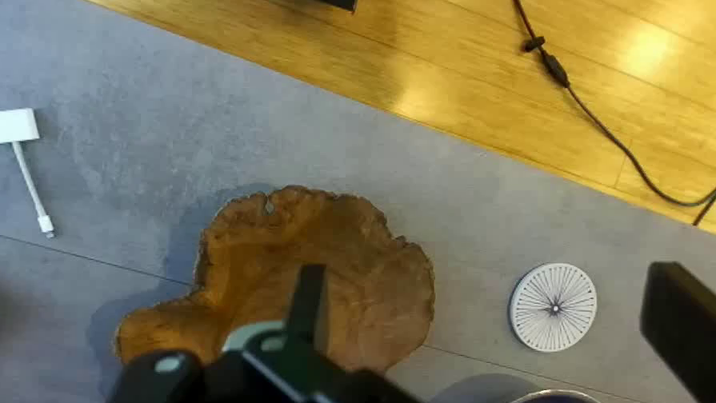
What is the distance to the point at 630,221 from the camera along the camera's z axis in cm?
65.2

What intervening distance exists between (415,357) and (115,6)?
0.989 metres

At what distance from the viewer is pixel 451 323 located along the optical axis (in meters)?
0.629

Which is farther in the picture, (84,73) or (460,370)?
(460,370)

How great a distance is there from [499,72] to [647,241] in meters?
0.811

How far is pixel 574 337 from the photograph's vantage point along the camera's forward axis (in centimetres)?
65.6

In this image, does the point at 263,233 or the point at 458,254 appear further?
the point at 458,254

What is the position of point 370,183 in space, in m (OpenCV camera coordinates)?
(0.013, -0.018, 0.591)

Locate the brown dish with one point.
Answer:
(372, 279)

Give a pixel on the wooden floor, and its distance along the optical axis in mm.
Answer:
[659, 79], 1437 mm

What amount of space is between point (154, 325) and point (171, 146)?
163mm

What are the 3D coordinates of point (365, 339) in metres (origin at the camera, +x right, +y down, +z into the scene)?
(0.007, 0.138, 0.582)

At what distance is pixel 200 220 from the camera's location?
1.858 ft

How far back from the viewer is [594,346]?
2.189 feet

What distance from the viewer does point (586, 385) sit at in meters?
0.673

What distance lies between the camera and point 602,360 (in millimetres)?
672

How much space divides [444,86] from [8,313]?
1.049 m

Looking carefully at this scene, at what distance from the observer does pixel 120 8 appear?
4.021 feet

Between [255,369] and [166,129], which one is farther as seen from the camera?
[166,129]
